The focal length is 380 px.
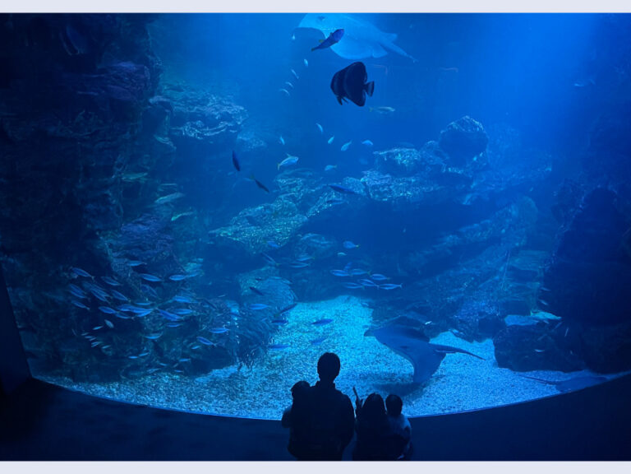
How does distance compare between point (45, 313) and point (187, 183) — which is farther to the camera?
point (187, 183)

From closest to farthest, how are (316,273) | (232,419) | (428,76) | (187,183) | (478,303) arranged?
(232,419)
(478,303)
(316,273)
(187,183)
(428,76)

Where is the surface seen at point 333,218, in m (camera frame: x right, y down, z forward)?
(0.54, -0.54, 10.90)

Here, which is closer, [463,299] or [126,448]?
[126,448]

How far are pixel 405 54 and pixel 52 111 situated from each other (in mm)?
11934

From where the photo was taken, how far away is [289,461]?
2689 mm

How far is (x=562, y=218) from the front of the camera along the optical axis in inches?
292

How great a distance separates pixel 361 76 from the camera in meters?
3.04

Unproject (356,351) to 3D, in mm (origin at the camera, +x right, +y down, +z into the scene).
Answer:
(785, 2165, 7123)

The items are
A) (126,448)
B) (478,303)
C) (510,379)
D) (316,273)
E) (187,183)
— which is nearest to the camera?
(126,448)

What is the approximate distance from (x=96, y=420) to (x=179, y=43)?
53.2 feet

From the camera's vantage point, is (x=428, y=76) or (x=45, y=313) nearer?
(x=45, y=313)

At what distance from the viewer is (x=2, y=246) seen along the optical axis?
209 inches

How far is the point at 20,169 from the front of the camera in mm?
5327

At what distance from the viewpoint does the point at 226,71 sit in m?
17.3

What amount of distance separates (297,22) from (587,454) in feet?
62.7

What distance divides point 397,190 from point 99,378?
25.5 ft

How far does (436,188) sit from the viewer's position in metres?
10.3

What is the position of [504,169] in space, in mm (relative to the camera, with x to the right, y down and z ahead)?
(6599, -2341, 12790)

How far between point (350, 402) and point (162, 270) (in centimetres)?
541

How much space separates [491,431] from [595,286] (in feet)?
12.3

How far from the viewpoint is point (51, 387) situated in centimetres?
371

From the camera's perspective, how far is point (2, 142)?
17.4ft
